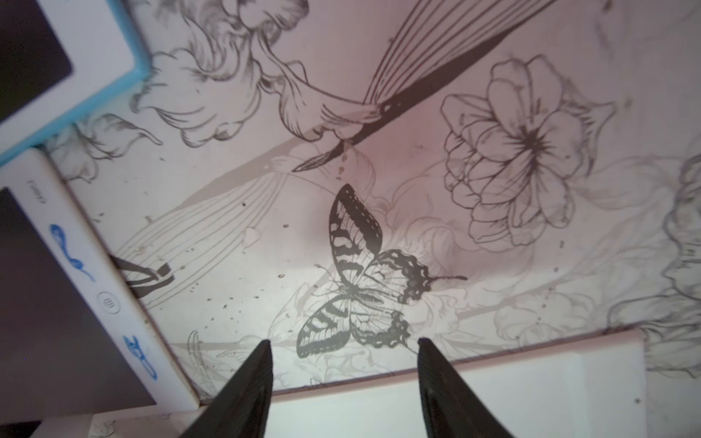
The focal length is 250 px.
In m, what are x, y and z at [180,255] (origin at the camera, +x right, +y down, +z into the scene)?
(-0.083, 0.019, 0.125)

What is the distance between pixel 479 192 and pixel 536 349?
0.076m

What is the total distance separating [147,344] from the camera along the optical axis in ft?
0.477

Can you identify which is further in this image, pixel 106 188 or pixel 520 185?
pixel 106 188

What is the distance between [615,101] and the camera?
8.2 cm

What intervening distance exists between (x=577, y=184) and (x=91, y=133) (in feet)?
0.670

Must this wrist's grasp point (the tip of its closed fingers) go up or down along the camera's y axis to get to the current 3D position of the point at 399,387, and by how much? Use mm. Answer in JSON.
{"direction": "down", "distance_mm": 34}

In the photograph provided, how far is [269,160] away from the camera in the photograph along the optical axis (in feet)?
0.342

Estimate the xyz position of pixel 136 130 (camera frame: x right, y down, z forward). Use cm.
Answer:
(-9.2, -3.5, 10.8)

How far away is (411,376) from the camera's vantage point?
12.7 cm

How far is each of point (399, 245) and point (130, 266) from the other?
0.463 ft

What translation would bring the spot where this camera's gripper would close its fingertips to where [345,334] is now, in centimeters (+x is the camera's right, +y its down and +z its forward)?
(0.0, 0.6, 3.0)

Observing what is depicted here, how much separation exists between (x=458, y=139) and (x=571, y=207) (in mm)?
50

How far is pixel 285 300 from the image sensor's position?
12.4 cm

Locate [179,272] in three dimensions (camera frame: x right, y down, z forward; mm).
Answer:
(-86, 28, 128)

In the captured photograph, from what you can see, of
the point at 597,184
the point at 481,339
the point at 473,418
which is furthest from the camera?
the point at 481,339

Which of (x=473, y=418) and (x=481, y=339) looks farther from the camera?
(x=481, y=339)

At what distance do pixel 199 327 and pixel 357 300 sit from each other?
0.091 meters

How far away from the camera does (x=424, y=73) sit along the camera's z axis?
0.287 feet

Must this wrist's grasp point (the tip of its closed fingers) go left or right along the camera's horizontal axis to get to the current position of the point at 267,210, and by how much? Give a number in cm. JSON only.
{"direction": "left", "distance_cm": 3.5}

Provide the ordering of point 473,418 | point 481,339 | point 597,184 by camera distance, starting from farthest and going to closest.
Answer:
point 481,339 > point 597,184 > point 473,418

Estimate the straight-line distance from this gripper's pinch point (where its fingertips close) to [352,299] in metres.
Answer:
0.027

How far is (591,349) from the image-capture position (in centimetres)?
10.9

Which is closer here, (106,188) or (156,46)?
(156,46)

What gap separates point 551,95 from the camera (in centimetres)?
8.4

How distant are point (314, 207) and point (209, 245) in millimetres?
57

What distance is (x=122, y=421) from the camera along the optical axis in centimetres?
17.2
